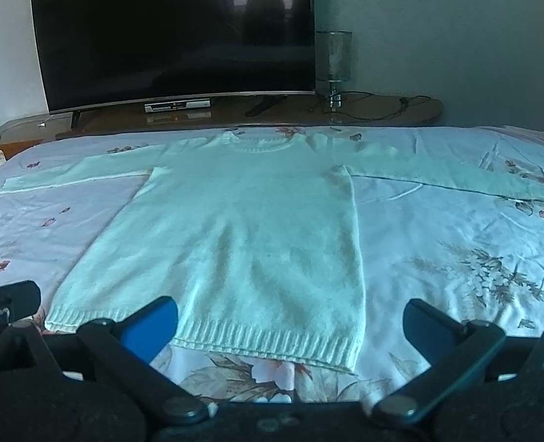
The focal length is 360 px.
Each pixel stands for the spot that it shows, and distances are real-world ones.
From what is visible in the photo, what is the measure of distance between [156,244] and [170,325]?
1.145 feet

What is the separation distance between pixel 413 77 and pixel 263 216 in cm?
117.0

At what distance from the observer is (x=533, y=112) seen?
4.190 feet

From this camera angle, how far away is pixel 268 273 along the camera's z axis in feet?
1.292

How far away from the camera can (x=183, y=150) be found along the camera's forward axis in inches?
28.68

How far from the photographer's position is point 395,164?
2.061 ft

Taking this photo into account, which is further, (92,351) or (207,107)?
(207,107)

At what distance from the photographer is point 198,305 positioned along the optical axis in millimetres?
357

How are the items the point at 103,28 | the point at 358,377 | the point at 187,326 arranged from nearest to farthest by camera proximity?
the point at 358,377, the point at 187,326, the point at 103,28

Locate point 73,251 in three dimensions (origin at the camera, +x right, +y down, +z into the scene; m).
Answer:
(-0.275, 0.044, 0.449)

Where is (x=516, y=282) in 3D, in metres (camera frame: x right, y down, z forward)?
(0.283, 0.073, 0.348)

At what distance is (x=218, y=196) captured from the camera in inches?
21.83

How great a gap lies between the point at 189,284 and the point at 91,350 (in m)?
0.315

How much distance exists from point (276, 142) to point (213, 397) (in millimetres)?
566

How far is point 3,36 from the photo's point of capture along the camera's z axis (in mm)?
1389

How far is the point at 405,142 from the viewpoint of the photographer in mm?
732

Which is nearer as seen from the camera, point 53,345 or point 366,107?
point 53,345

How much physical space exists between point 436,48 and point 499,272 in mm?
1227

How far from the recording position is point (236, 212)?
20.03 inches

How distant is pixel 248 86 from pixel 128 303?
40.69 inches

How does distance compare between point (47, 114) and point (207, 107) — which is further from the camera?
point (47, 114)

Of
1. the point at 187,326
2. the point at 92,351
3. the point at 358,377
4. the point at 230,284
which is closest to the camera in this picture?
the point at 92,351

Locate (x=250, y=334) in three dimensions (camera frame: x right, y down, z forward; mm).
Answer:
(-20, 104, 323)
